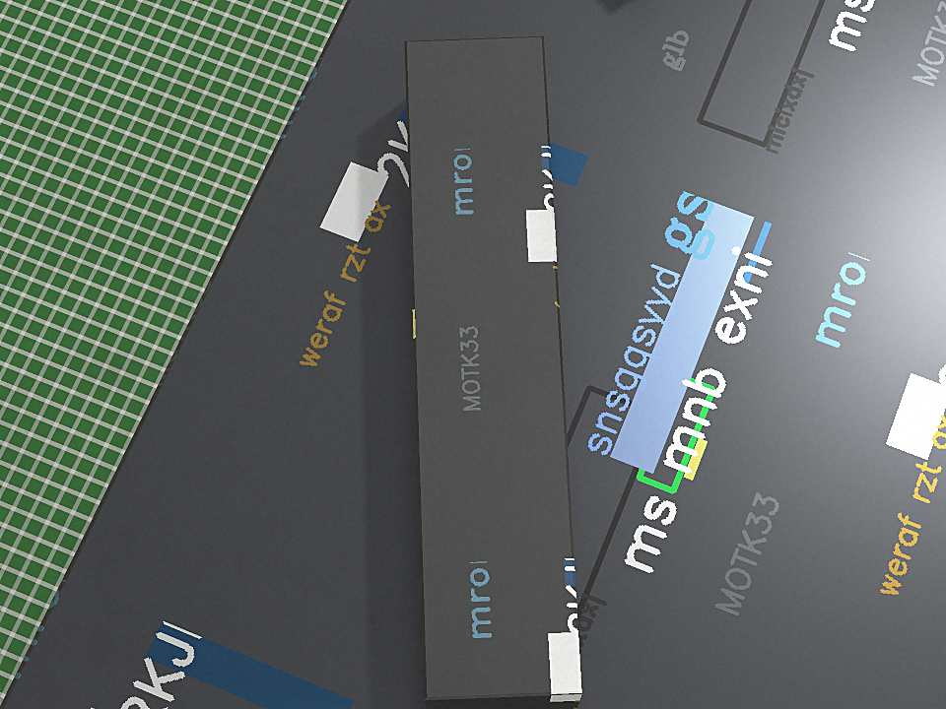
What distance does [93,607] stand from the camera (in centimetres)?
59.6

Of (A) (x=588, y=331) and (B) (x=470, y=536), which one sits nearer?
(B) (x=470, y=536)

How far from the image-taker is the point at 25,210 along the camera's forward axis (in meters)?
1.480

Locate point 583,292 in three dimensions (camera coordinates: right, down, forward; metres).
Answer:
(0.037, -0.021, 0.631)

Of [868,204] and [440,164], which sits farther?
[868,204]

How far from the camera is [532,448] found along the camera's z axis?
0.570 m

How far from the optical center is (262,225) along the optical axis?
63.9 cm

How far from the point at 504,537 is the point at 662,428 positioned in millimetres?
81

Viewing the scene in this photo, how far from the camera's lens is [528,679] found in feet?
1.794

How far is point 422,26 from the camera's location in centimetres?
66.4

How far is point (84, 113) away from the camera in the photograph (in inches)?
59.35

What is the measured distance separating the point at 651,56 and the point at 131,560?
250mm

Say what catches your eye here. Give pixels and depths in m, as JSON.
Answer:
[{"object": "box", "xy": [489, 380], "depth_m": 0.577}]

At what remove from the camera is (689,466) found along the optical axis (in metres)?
0.611

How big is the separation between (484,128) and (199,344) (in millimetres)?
119

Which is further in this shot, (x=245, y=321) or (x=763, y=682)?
(x=245, y=321)

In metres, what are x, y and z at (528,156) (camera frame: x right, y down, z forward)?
(0.018, -0.064, 0.602)

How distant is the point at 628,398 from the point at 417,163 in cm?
10.4
